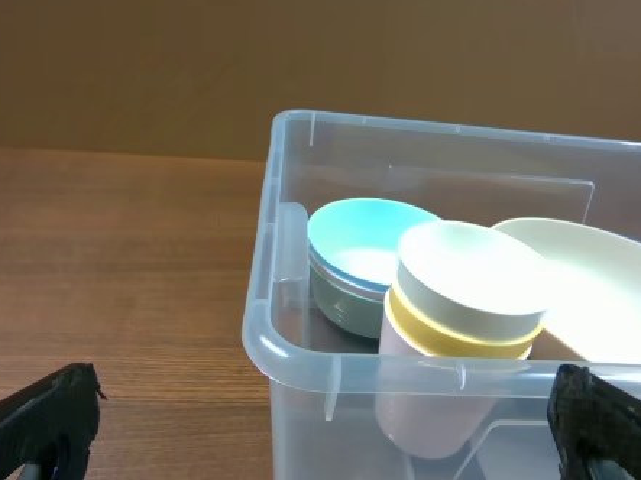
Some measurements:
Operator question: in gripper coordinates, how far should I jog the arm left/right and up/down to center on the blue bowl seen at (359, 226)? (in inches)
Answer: right: 1 inch and down: 4 inches
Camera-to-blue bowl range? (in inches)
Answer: about 16 inches
